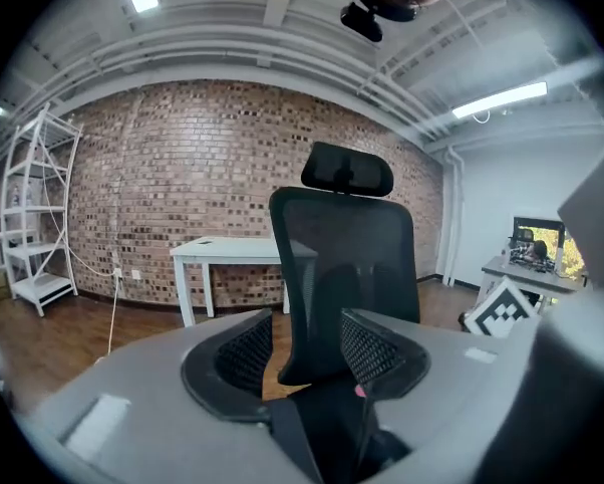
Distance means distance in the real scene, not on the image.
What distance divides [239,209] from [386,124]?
86.78 inches

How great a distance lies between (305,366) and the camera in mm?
305

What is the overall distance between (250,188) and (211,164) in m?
0.403

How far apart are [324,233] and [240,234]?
1041mm

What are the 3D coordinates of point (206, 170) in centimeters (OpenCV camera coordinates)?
(-81.1, -60.1, 108.4)

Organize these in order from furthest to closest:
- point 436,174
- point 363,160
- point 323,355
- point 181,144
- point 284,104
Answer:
point 436,174
point 284,104
point 181,144
point 363,160
point 323,355

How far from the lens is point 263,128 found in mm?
1172

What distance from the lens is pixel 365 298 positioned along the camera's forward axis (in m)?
0.380

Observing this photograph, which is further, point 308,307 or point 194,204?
point 194,204

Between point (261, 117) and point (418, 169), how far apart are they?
2.386 meters

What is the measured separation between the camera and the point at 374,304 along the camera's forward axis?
382mm

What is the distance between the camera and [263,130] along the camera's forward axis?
1.175 metres

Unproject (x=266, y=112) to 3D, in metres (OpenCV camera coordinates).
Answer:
(-0.344, -1.220, 1.151)

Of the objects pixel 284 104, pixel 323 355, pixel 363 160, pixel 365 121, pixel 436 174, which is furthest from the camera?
pixel 436 174

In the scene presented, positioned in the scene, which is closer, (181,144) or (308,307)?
(308,307)

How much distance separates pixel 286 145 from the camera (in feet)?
4.149

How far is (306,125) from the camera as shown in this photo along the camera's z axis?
128.9cm

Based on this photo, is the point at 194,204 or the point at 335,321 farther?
the point at 194,204

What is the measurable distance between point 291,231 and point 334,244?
12.1cm

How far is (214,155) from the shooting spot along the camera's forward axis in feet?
3.554

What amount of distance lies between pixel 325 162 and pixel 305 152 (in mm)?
1086

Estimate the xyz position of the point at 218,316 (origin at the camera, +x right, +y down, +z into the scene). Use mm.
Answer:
(-775, 694, 1225)

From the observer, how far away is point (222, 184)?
1147 mm
